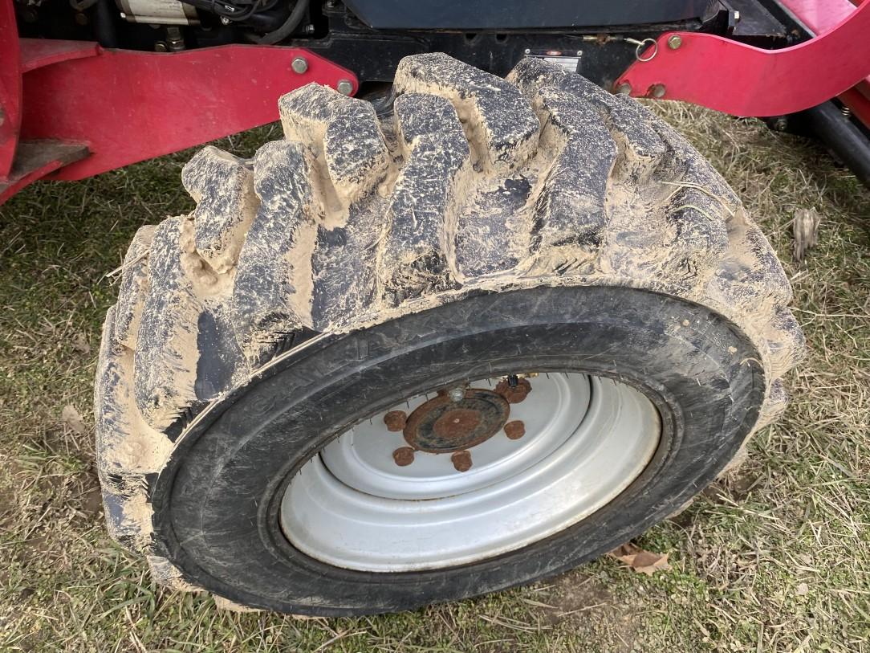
**Question:** Who's closer to the camera, the steel wheel rim at pixel (x=477, y=498) or the tractor tire at pixel (x=435, y=346)?
**Answer:** tractor tire

**Question:** Calculate the distance from the surface at (x=782, y=59) to the rusty hub cover at pixel (x=456, y=422). In centimeters, please.
**Answer:** 57.2

**Question:** camera to the rusty hub cover distance pls
In centimeters, please.
**Answer:** 106.8

**Question:** Report the depth value at the surface at (x=557, y=147). In centimeters, please.
**Answer:** 86.4

